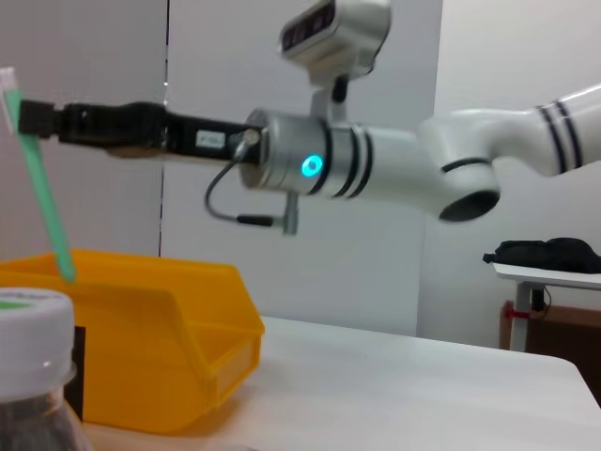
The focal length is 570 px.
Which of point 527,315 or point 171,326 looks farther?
point 527,315

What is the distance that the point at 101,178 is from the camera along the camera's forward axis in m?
0.756

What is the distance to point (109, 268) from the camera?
0.596m

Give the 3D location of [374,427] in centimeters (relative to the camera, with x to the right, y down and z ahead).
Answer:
(7.2, 17.9, 51.6)

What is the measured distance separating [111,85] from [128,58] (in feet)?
0.179

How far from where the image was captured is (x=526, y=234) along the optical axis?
9.042 feet

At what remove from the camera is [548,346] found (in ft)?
7.857

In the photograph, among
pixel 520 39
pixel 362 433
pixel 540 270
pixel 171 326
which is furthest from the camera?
pixel 520 39

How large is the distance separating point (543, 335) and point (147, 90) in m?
2.093

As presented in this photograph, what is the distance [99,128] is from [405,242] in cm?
51.7

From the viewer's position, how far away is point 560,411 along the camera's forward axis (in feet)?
1.915

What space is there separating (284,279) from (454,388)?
1.081 ft

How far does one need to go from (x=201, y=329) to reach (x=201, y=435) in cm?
12.0

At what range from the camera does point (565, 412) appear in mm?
582

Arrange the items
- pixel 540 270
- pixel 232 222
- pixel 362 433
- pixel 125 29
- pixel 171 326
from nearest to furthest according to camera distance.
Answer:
1. pixel 171 326
2. pixel 362 433
3. pixel 125 29
4. pixel 232 222
5. pixel 540 270

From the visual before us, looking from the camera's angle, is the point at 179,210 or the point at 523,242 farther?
the point at 523,242

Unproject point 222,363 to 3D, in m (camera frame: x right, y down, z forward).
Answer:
(-0.058, 0.109, 0.465)

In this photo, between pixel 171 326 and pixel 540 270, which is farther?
pixel 540 270

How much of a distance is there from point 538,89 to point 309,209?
2165 millimetres

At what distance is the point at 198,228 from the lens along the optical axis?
35.50 inches

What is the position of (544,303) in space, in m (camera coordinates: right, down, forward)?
(0.975, 0.292, 2.252)

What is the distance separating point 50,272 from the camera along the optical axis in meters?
0.571

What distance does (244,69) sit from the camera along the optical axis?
85.7 centimetres
